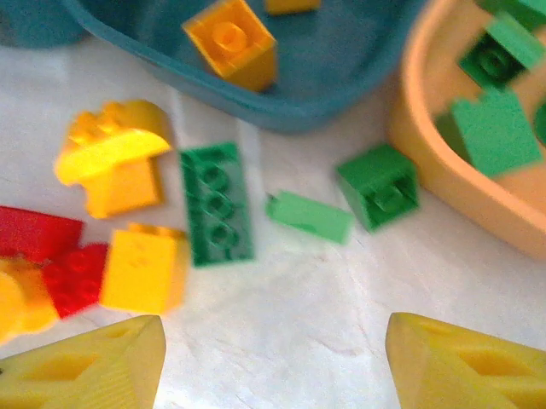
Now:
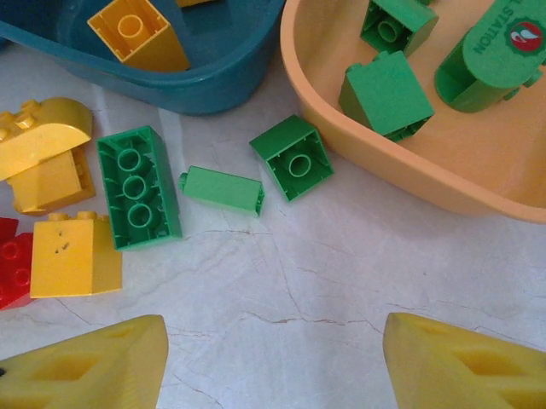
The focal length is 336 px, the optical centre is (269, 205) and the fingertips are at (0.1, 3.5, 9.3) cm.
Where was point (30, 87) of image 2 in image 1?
[104, 83]
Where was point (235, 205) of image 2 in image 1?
[320, 234]
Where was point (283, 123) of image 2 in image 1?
[375, 152]
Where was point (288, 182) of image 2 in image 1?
[373, 213]
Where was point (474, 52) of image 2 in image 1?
out of view
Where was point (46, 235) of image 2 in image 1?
[125, 246]
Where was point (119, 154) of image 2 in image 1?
[201, 168]
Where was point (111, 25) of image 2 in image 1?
[209, 34]
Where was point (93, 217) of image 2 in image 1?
[173, 234]
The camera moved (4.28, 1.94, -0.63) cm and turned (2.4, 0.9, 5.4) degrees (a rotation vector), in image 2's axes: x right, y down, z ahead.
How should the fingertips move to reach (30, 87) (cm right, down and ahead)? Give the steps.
In image 1: (104, 83)
Lens distortion: small
Without the rotation = (104, 83) rotated by (-2.4, -0.9, -5.4) degrees = (90, 114)
Parallax in x = 90 - 30 = 60 px
Pixels from centre = 90 - 269 = -179 px
Depth = (focal length * move right - pixels from centre * move ahead) / parallax = (336 * 4.28 - (-179) * (-0.63)) / 60 = (1438.08 - 112.77) / 60 = 1325.31 / 60 = 22.1 cm
Right of the camera: about -15.9 cm
Down from the camera: about -7.9 cm
Offset = (right, down, depth) - fingertips = (-15.9, -7.9, 22.1) - (0.1, 3.5, 9.3) = (-16.0, -11.4, 12.8) cm
Would closing now pinch that exact spot? no
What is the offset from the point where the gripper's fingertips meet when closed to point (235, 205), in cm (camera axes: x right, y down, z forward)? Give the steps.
In image 1: (320, 234)
Lens distortion: small
Without the rotation = (320, 234) rotated by (-2.4, -0.9, -5.4) degrees = (318, 243)
Parallax in x = 318 - 235 = 83 px
Pixels from centre = 318 - 269 = 49 px
Depth = (focal length * move right - pixels from centre * move ahead) / parallax = (336 * 4.28 - 49 * (-0.63)) / 83 = (1438.08 - (-30.87)) / 83 = 1468.95 / 83 = 17.7 cm
Right of the camera = (x - centre x) * depth / focal length = (235 - 269) * 17.7 / 336 = -1.8 cm
Down from the camera = (y - centre y) * depth / focal length = (205 - 205) * 17.7 / 336 = 0.0 cm
Offset = (right, down, depth) - fingertips = (-1.8, 0.0, 17.7) - (0.1, 3.5, 9.3) = (-1.9, -3.5, 8.4) cm
Would closing now pinch that exact spot? no
